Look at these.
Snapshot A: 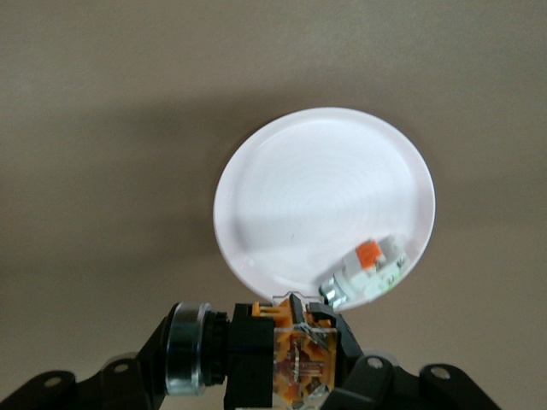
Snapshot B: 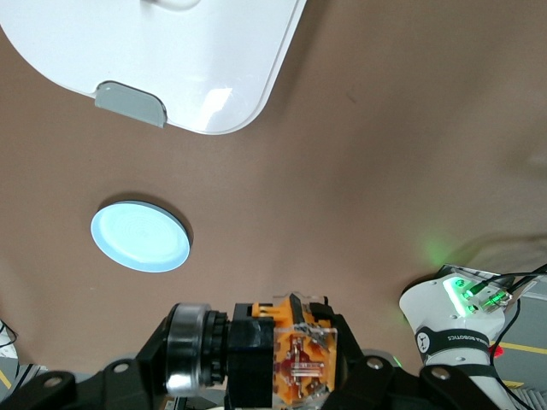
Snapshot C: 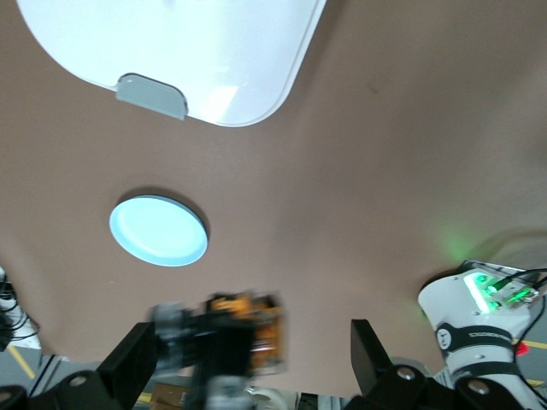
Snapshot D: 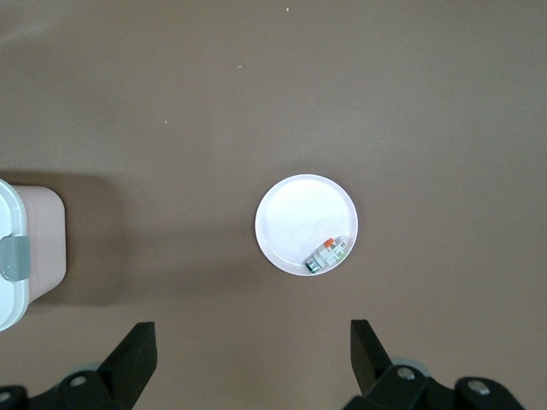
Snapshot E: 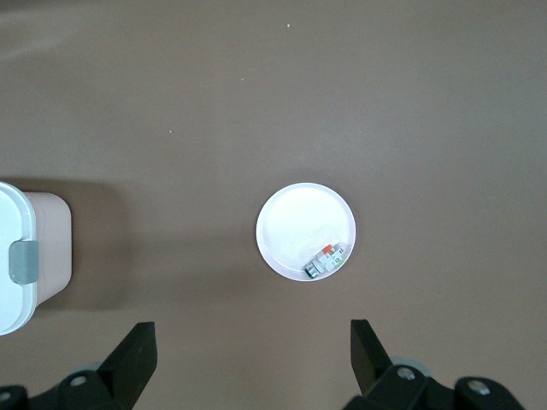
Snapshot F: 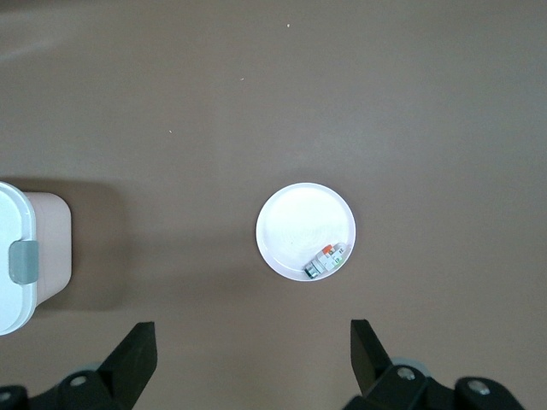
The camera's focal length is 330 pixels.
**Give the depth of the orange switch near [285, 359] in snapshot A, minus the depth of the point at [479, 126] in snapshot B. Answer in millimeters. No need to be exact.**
-351 mm

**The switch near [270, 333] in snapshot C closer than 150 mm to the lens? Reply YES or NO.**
NO

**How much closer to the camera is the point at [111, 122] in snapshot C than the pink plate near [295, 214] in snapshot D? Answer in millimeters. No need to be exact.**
105 mm

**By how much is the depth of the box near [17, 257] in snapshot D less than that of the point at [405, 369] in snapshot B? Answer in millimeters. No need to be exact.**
500 mm

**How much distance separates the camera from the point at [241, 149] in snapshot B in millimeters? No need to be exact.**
~514 mm

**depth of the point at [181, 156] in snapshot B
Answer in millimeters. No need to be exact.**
~527 mm

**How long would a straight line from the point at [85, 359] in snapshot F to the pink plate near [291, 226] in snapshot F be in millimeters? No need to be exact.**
~495 mm

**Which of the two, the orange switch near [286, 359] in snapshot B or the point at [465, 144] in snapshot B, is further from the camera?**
The point at [465, 144] in snapshot B

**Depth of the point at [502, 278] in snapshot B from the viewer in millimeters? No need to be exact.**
~636 mm

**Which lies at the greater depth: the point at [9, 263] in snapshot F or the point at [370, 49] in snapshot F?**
The point at [370, 49] in snapshot F

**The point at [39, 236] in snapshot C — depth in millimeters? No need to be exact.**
~688 mm

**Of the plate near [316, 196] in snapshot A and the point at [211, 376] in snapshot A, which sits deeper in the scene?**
The plate near [316, 196] in snapshot A

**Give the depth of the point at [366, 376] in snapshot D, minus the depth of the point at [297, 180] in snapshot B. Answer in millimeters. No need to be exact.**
-426 mm

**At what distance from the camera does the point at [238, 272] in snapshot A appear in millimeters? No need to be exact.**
~302 mm

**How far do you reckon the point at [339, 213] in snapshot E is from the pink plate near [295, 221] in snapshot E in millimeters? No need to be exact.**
~85 mm

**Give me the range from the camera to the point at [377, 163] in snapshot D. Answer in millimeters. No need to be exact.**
~597 mm

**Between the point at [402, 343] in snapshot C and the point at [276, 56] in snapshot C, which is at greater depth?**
The point at [402, 343] in snapshot C

